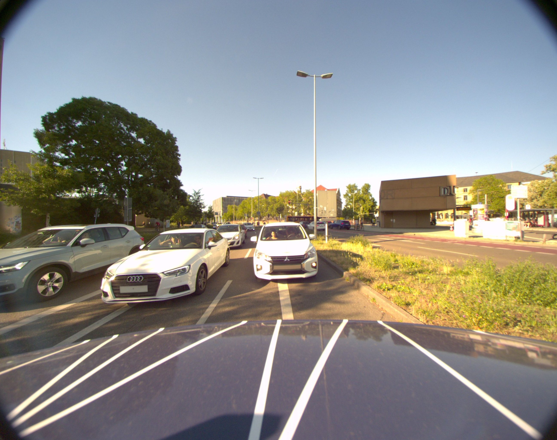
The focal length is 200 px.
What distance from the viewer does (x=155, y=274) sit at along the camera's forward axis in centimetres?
359

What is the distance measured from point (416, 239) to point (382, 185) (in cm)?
1702

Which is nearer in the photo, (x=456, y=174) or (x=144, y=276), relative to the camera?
(x=144, y=276)

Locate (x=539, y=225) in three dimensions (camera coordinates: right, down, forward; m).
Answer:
(38.93, 0.47, 29.24)

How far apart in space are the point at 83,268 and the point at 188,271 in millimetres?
3356

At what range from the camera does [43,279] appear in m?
4.10

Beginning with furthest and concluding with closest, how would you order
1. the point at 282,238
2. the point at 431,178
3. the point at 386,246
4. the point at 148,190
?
the point at 431,178 → the point at 148,190 → the point at 386,246 → the point at 282,238

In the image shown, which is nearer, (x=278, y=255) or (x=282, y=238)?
(x=278, y=255)

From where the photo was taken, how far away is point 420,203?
28525 millimetres

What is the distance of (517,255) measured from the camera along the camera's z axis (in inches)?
335

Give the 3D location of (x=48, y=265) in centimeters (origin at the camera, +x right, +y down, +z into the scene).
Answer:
(-501, 93, 423)

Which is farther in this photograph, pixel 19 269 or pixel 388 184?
pixel 388 184

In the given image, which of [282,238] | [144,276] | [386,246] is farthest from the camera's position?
[386,246]

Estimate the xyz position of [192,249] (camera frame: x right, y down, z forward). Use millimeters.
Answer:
(-2484, 768, 5591)

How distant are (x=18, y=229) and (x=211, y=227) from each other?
3472 centimetres

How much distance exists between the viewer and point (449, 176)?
27039 mm

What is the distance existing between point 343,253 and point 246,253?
485cm

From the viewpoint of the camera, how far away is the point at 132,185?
26.6 meters

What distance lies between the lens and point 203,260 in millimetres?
4633

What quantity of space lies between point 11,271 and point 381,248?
13555 mm

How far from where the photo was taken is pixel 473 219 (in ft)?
63.1

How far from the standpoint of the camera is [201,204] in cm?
3257

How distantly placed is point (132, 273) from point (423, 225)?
124ft
